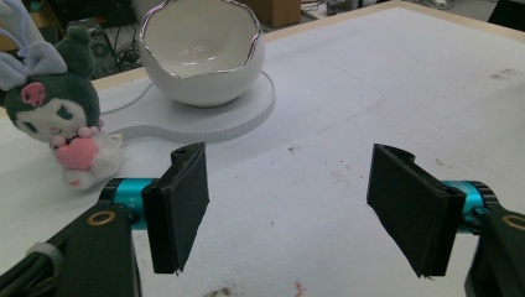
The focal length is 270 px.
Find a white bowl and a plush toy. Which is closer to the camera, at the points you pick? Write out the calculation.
White bowl: pixel (201, 34), depth ≈ 33.4 cm
Plush toy: pixel (48, 93), depth ≈ 20.3 cm
Compare the depths: 20.3 < 33.4
Closer: plush toy
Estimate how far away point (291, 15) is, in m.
2.357
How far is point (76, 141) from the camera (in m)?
0.218
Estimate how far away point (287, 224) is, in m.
0.214
